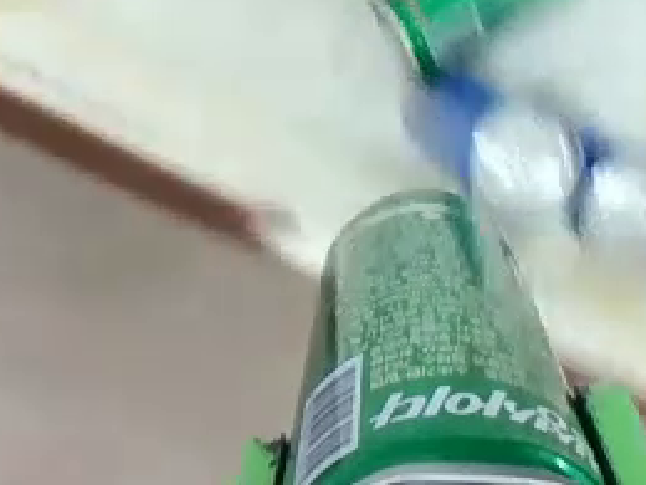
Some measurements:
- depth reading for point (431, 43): 43.3cm
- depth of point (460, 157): 41.6cm
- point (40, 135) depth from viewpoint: 27.5cm
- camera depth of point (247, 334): 52.9cm
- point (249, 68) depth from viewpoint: 47.2cm
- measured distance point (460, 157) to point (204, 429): 24.6cm
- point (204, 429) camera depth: 54.7cm
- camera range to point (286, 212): 30.5cm
